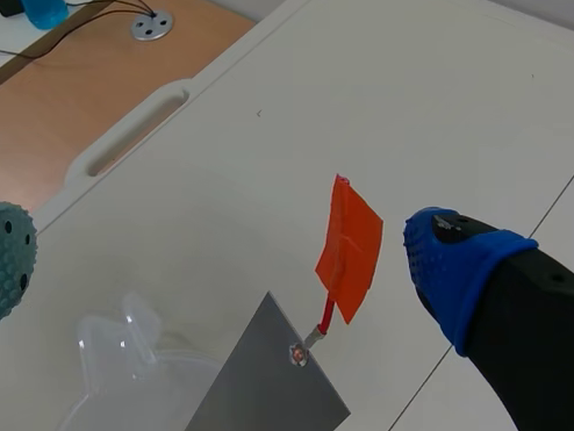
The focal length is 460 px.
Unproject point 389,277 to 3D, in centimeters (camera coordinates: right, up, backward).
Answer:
(6.3, -3.8, -28.3)

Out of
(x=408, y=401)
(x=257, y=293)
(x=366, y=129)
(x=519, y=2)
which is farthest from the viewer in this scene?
(x=519, y=2)

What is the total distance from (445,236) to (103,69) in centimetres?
75.0

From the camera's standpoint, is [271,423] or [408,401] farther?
[408,401]

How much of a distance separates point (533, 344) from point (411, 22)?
366 mm

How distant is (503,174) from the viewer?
12.16 inches

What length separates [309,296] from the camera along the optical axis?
28.2cm

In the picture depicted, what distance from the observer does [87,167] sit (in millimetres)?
350

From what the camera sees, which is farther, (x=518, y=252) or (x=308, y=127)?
(x=308, y=127)

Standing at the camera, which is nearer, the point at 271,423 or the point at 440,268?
the point at 440,268

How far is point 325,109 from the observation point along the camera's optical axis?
0.35 m

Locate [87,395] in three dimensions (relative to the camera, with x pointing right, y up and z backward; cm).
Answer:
(-11.9, -10.8, -26.4)

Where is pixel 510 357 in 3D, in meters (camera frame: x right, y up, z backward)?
(0.040, -0.026, -0.083)

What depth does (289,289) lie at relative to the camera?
28.5cm

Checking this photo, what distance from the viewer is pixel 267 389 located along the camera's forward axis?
14.9 centimetres

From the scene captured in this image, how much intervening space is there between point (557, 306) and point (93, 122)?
27.61 inches

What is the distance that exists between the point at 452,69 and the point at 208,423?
30.9cm

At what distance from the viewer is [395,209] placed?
0.30m

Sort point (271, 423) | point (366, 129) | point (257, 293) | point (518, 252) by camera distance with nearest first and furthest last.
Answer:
point (518, 252), point (271, 423), point (257, 293), point (366, 129)

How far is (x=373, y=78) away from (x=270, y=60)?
87 millimetres

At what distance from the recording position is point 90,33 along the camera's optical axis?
0.78 metres

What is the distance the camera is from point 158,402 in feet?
0.85

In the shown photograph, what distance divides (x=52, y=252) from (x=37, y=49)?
2.017ft
